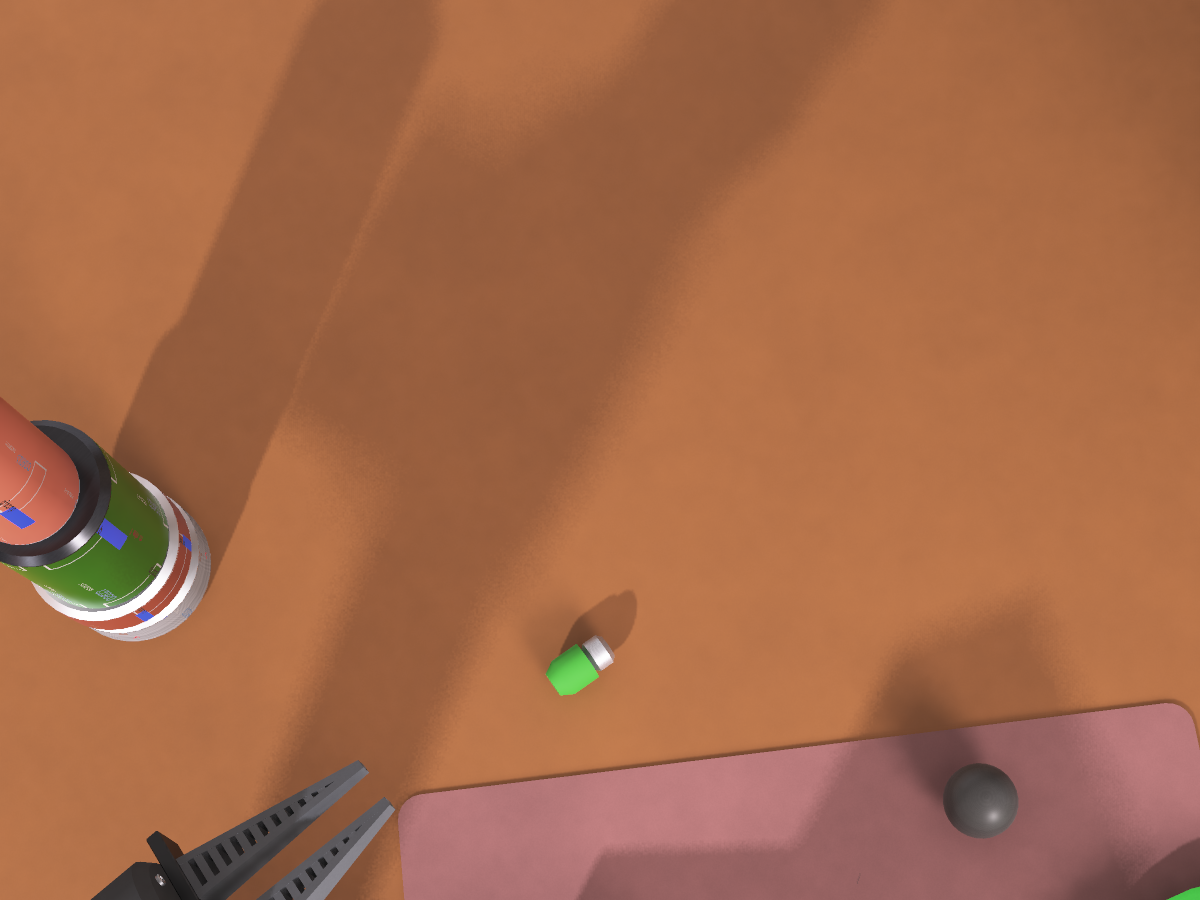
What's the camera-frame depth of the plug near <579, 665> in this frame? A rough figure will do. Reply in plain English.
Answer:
About 98cm from the camera.
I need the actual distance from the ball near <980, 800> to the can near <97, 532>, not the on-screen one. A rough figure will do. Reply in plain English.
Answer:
It comes to 47cm.
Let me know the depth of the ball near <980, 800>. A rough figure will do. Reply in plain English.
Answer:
I'd estimate 93cm.
